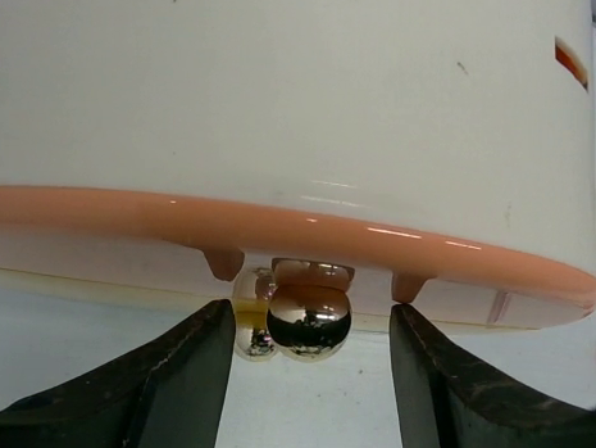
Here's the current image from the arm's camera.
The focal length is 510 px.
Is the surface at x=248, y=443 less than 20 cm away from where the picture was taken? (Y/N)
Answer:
N
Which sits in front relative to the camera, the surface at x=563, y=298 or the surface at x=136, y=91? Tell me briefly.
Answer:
Pretty sure it's the surface at x=136, y=91.
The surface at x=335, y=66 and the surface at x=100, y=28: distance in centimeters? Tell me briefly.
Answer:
Estimated: 4.8 cm.
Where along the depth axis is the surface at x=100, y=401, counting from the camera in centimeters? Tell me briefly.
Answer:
I'd estimate 7.8 cm.
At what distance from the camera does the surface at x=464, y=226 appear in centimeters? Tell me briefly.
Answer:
Its depth is about 11.0 cm.
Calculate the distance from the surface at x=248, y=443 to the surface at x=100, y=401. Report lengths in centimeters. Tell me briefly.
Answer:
Roughly 26.6 cm in a straight line.
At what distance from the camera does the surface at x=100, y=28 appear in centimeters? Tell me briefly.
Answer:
10.6 cm.
